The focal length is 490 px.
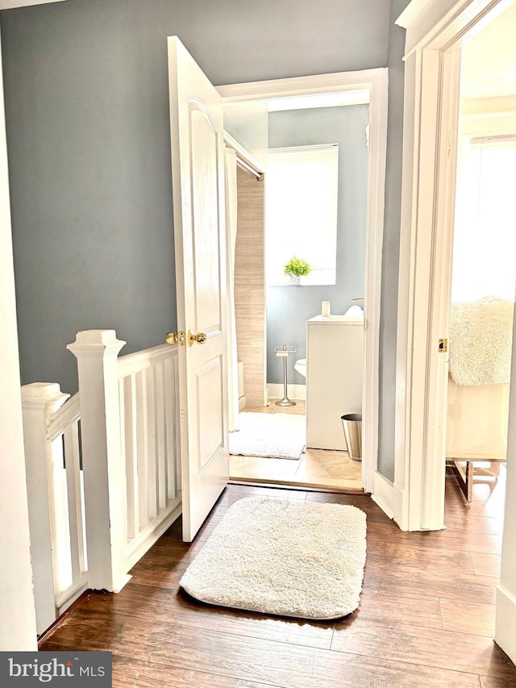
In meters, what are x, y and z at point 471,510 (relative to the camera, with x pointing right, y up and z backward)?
(1.13, -0.88, -2.61)

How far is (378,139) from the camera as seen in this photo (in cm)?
259

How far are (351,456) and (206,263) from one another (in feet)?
5.69

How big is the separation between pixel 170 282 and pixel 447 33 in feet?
5.92

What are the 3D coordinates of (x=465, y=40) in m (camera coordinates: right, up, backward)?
(0.86, 1.25, -2.03)

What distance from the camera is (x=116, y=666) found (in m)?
1.55

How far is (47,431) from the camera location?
1.91 metres

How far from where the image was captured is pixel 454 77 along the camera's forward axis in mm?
2160

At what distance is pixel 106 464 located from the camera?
6.21 feet

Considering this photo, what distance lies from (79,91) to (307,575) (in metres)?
2.86

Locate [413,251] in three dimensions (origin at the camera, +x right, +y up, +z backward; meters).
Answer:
(0.71, 0.43, -2.26)

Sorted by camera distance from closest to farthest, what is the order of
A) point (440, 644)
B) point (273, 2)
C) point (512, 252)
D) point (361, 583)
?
1. point (440, 644)
2. point (361, 583)
3. point (273, 2)
4. point (512, 252)

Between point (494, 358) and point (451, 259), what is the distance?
713 millimetres

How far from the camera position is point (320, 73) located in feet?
8.64

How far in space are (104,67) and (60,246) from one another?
1063 millimetres

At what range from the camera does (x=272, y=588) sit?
1909 millimetres

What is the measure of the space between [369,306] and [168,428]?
1.28m

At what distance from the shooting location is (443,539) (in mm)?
2314

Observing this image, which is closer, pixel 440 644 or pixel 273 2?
pixel 440 644

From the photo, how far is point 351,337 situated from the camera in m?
3.46

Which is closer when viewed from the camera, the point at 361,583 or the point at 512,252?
the point at 361,583

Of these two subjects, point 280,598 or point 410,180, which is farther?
point 410,180

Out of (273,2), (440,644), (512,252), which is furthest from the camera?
(512,252)
